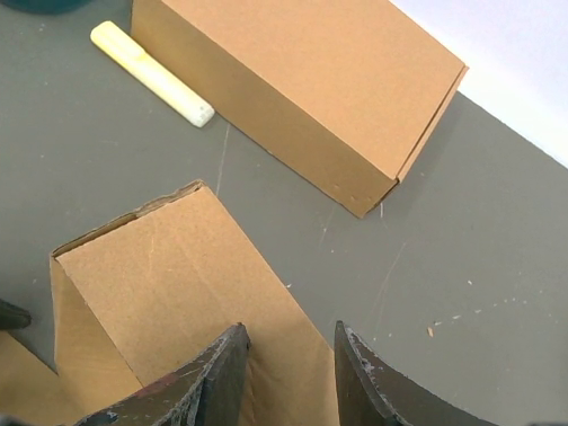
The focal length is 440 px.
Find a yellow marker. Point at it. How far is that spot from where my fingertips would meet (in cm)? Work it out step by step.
Where the fingertips would meet: at (287, 334), depth ~ 14.9 cm
Yellow marker: at (109, 38), depth ~ 36.2 cm
Ahead = object depth - fingertip depth = 36.2 - 14.9 = 21.3 cm
Right of the fingertips ~ -15.2 cm
Down from the fingertips ~ -21.5 cm
Total distance = sqrt(ahead**2 + right**2 + down**2) = sqrt(21.3**2 + (-15.2)**2 + (-21.5)**2) = 33.9 cm
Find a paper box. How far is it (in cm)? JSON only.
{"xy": [154, 282], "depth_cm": 14.3}
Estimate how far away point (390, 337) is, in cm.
37.9
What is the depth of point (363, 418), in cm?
9.1
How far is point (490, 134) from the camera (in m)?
0.512
